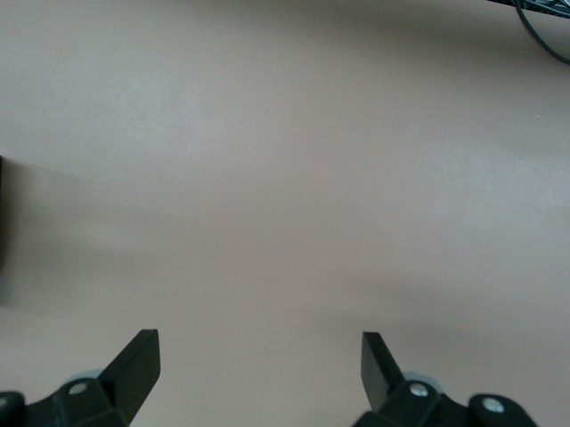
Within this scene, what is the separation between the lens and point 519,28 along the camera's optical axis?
21.17 inches

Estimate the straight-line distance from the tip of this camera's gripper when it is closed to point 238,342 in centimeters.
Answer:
46.6

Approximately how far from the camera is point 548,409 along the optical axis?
58.8 centimetres

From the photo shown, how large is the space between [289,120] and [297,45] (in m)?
0.12

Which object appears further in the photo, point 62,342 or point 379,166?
point 62,342

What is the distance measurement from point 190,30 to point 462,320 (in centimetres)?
65.9

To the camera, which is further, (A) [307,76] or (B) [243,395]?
(B) [243,395]

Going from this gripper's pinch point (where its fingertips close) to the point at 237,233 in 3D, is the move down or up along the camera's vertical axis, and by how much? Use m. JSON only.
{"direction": "up", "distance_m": 0.029}

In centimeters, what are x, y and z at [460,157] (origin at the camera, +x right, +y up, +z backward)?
(28.2, 9.4, -55.7)

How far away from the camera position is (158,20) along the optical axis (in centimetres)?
55.2

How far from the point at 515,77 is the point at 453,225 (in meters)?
0.25

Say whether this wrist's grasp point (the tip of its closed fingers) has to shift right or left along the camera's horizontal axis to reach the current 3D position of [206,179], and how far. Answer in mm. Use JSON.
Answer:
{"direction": "left", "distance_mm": 124}

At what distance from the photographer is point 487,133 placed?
0.55 meters

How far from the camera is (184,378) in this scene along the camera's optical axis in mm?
602

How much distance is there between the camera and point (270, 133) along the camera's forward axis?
0.56m

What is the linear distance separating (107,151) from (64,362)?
0.38 metres

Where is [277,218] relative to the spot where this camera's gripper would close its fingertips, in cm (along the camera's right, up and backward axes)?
(-0.6, 5.4, -41.0)

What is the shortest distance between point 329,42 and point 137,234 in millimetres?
447

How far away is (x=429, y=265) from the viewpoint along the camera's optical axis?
573 mm

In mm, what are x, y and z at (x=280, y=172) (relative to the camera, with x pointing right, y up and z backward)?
(-12, 70, -567)

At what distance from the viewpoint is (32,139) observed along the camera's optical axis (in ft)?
1.88

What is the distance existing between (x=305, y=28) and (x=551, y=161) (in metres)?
0.45

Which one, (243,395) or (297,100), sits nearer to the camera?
(297,100)

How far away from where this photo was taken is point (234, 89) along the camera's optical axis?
1.831 feet

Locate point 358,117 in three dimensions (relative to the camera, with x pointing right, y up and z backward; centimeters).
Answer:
(11.5, 15.7, -55.6)
